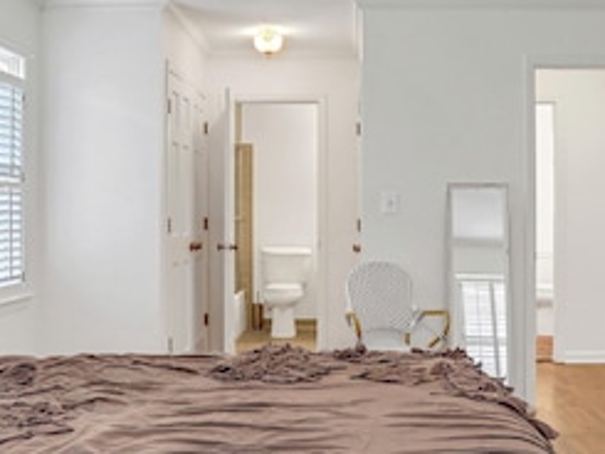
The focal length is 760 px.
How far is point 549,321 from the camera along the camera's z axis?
731cm

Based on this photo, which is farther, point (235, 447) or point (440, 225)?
point (440, 225)

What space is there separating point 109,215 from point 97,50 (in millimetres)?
1002

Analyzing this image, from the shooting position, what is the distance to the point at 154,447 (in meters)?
1.34

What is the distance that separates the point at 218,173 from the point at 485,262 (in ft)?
8.22

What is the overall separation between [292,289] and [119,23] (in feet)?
10.7

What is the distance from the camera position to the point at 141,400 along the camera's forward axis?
1753 millimetres

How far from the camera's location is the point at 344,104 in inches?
237

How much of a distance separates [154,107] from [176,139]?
1.36ft

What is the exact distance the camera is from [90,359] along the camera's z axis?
2.23 meters

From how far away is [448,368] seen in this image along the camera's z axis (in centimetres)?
199

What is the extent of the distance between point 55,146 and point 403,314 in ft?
7.60

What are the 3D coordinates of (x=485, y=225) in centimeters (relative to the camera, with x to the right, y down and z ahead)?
(109, 0, 448)

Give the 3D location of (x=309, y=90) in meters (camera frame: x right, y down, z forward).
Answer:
(0.06, -1.07, 5.98)

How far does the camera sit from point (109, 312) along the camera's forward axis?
4.58 metres

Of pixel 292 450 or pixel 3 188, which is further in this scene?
pixel 3 188

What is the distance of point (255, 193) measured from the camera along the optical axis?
7852 mm

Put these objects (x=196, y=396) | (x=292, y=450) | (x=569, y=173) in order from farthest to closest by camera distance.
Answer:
(x=569, y=173), (x=196, y=396), (x=292, y=450)

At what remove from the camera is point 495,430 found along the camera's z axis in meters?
1.43

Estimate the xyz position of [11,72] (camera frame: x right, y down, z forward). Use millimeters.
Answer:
(-1663, -879, 4427)

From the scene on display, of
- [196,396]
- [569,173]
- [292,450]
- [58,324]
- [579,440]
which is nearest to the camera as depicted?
[292,450]

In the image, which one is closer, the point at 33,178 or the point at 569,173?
the point at 33,178

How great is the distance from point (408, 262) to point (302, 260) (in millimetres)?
2934
